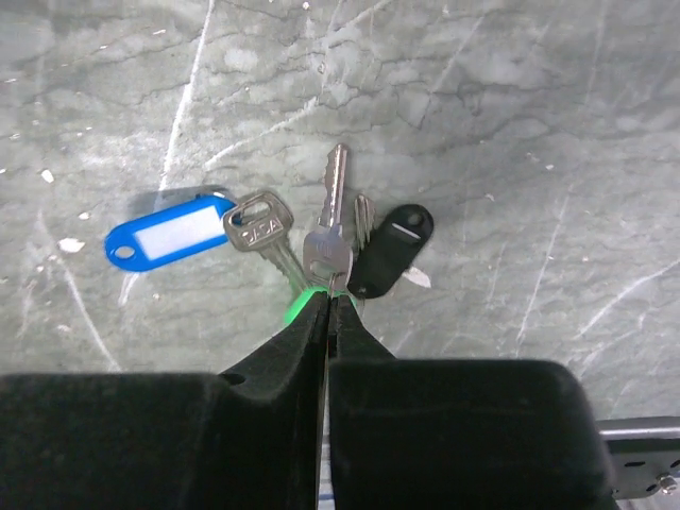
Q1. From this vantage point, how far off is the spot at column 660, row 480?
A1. 31.3 centimetres

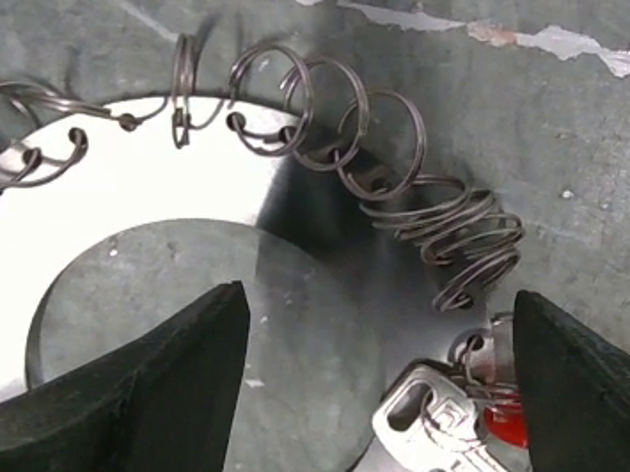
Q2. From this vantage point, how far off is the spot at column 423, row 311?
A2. 16.5 centimetres

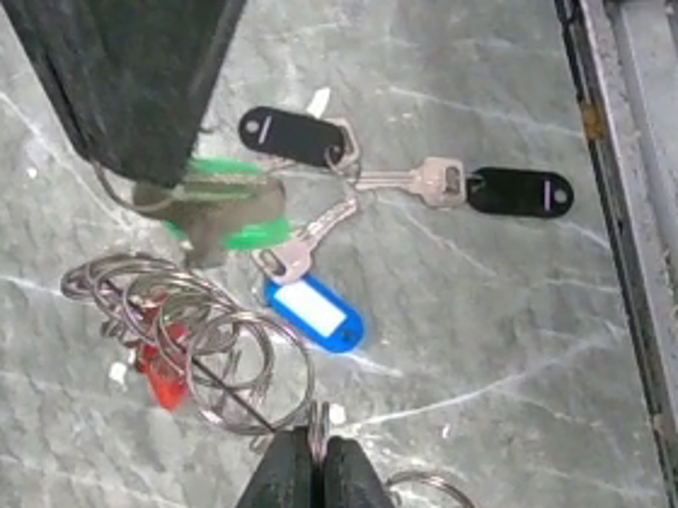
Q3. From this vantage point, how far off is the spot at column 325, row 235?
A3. 42.2 centimetres

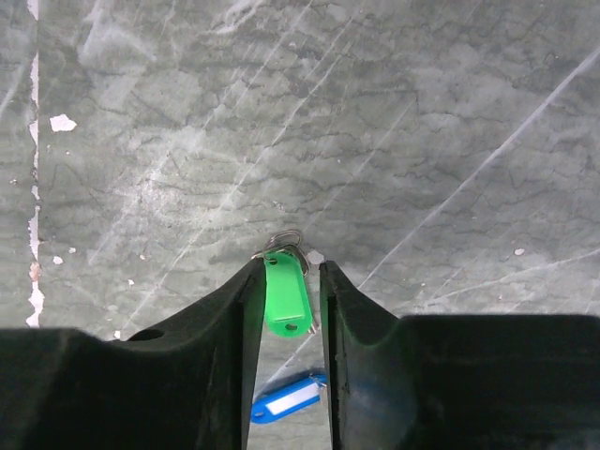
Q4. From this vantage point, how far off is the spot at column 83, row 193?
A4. 14.6 centimetres

